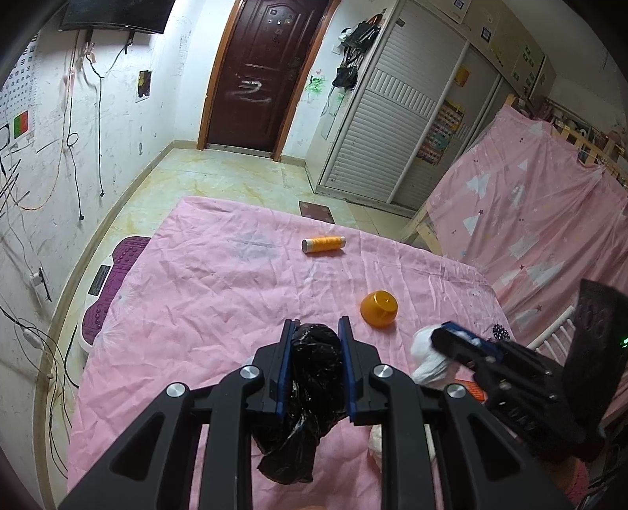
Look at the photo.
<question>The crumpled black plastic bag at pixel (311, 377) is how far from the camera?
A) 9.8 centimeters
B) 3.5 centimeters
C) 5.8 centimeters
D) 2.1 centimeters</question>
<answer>A</answer>
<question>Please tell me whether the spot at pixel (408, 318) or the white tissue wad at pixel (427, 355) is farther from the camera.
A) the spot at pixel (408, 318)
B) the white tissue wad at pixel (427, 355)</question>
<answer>A</answer>
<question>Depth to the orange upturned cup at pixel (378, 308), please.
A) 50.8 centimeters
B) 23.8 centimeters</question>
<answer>B</answer>
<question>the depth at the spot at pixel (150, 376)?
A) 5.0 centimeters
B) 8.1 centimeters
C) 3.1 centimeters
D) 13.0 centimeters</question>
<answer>D</answer>
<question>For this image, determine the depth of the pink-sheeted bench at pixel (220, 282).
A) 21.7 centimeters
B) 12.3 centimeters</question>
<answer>A</answer>
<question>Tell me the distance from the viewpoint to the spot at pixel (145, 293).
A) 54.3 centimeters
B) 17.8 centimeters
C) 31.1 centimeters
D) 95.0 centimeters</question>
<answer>B</answer>
